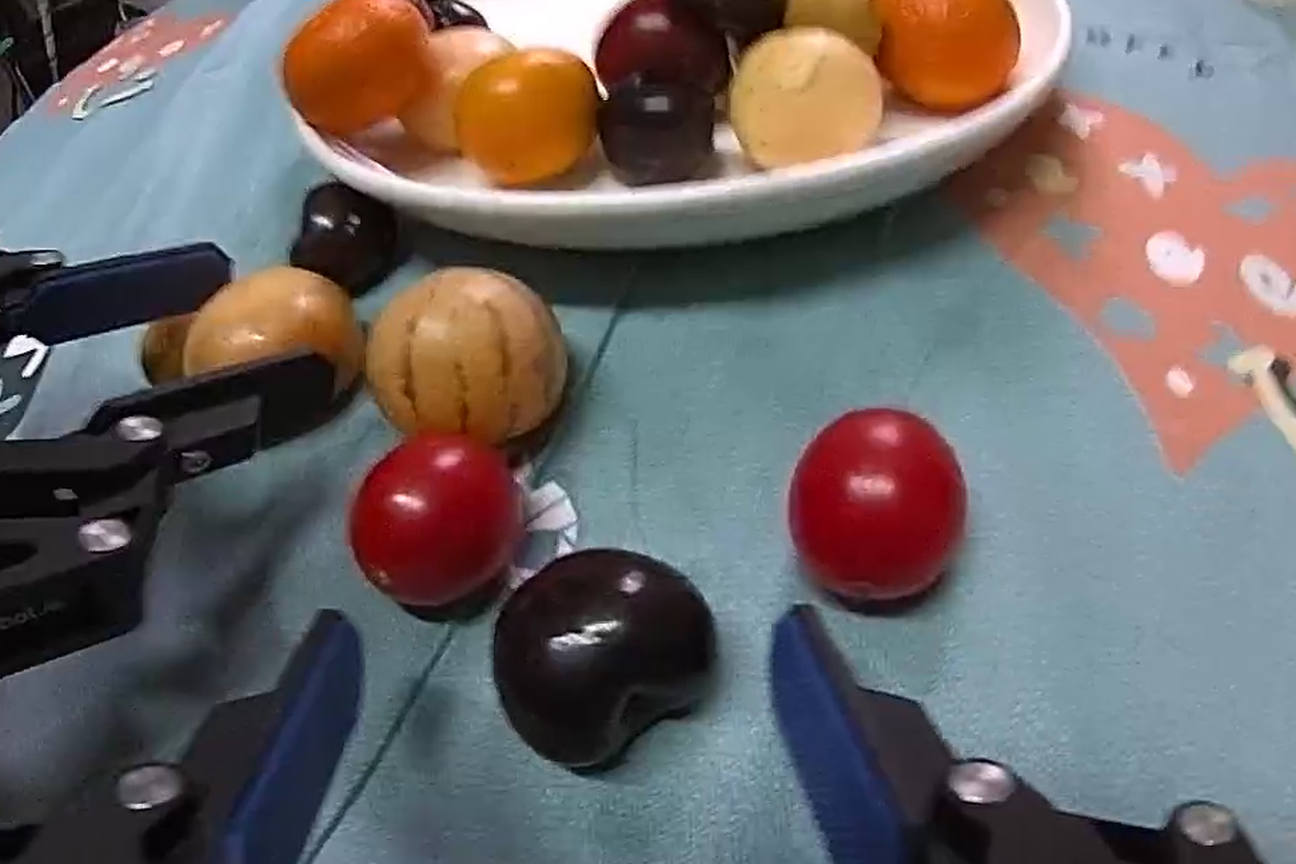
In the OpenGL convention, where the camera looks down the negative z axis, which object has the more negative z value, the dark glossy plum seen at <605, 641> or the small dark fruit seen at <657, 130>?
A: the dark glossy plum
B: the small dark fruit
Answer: B
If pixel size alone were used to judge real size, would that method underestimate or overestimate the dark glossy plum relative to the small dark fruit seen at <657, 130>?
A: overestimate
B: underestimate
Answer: A
